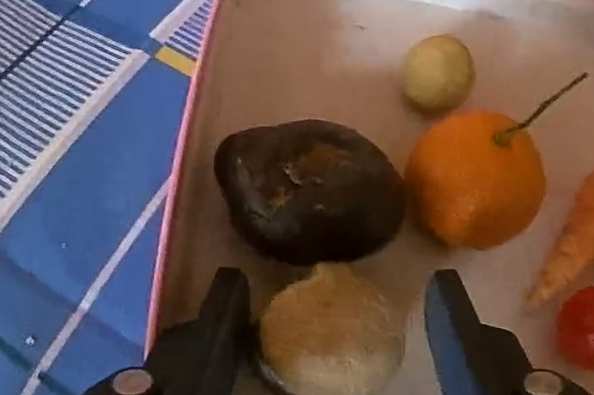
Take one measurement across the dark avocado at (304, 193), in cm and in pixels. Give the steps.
True size ≈ 4.6 cm
Opposite edges: (226, 206), (402, 179)
Size in pixels = sqrt((402 - 226)^2 + (206 - 179)^2) = 178 px
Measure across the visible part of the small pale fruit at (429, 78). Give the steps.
True size ≈ 2.6 cm
Opposite edges: (403, 91), (472, 58)
Size in pixels = sqrt((472 - 403)^2 + (91 - 58)^2) = 76 px
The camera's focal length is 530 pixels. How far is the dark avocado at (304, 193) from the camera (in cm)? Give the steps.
Distance = focal length * true size / size in pixels = 530 * 4.6 / 178 = 13.7 cm
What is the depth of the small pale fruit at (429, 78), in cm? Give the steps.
Distance = focal length * true size / size in pixels = 530 * 2.6 / 76 = 18.1 cm
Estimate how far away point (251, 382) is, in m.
0.124
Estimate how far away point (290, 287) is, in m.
0.117
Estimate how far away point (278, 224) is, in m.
0.124
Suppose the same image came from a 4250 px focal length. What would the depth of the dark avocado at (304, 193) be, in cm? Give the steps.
Distance = focal length * true size / size in pixels = 4250 * 4.6 / 178 = 109.8 cm
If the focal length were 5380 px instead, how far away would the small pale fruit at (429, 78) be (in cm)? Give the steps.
Distance = focal length * true size / size in pixels = 5380 * 2.6 / 76 = 184.1 cm
